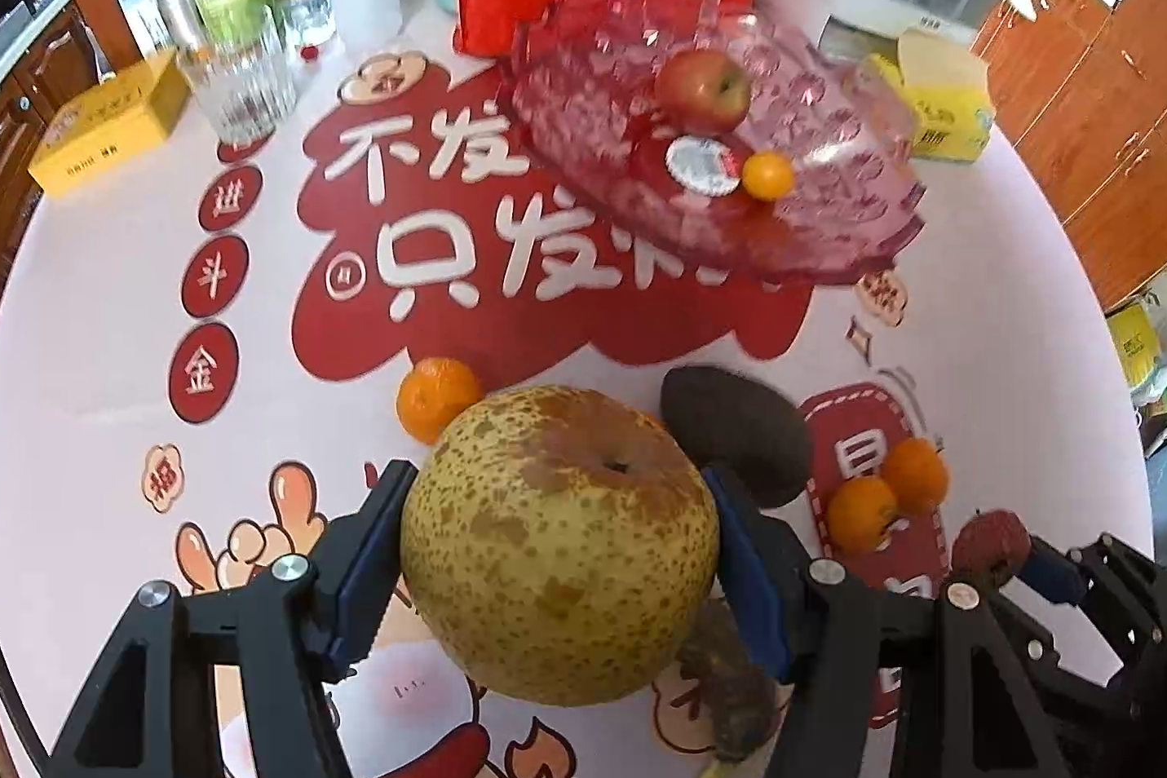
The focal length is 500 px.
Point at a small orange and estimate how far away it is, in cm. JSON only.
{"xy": [439, 387], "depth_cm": 21.4}
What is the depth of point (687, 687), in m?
0.192
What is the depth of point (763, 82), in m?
0.330
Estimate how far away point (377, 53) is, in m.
0.368
